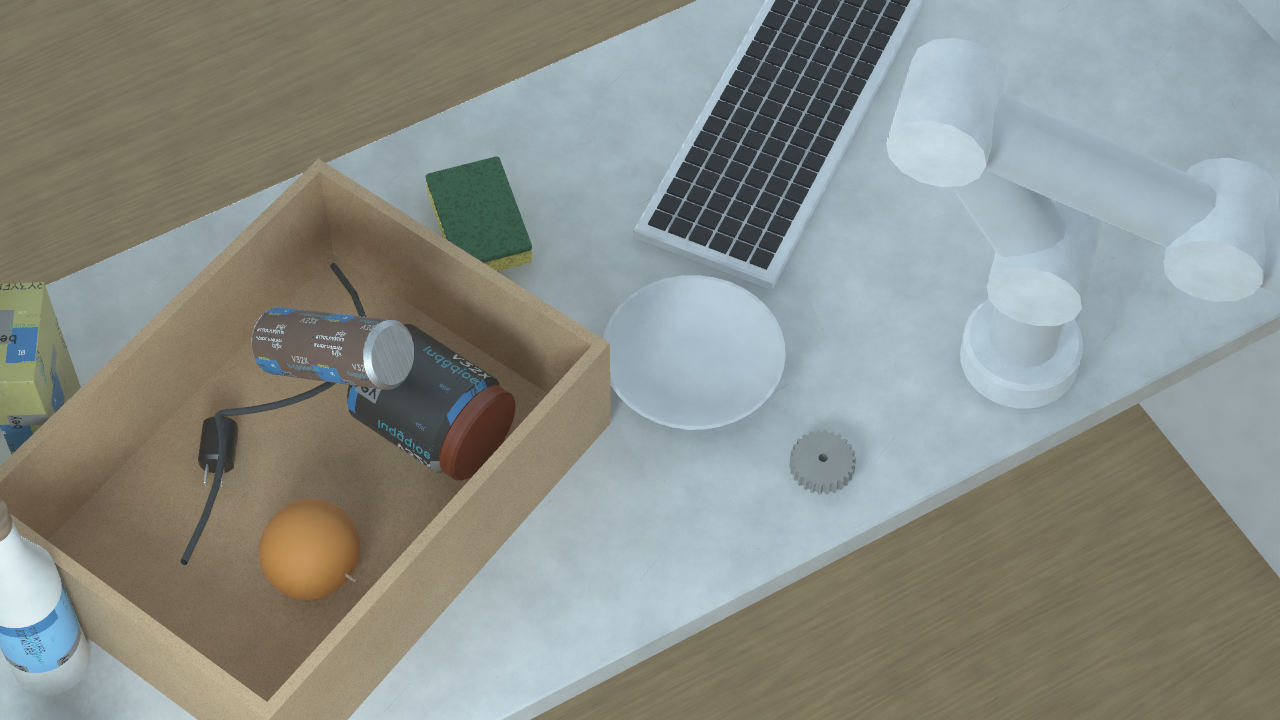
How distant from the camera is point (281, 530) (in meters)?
1.865

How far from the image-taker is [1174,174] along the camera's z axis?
1.833 metres

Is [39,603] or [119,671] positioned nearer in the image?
[39,603]

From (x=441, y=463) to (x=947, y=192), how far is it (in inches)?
21.06

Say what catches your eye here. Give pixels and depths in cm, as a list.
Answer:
- keyboard (774,133): 215.3 cm
- gear (822,462): 197.5 cm

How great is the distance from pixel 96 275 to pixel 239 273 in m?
0.179

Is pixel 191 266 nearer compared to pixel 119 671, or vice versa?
pixel 119 671

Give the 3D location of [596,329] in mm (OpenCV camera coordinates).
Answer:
(-37, -26, 2060)

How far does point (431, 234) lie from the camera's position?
77.35 inches

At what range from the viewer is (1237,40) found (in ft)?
7.333

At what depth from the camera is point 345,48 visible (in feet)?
10.058

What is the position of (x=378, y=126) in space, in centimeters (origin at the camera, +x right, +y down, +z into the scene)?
(-32.0, -28.6, 299.9)

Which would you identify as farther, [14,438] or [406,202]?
[406,202]

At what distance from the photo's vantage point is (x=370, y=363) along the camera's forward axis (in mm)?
1827

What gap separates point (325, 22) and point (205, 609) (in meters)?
1.331

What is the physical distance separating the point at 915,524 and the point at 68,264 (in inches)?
40.82

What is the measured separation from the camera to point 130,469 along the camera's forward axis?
1.980 m

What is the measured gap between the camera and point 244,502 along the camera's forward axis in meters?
1.964
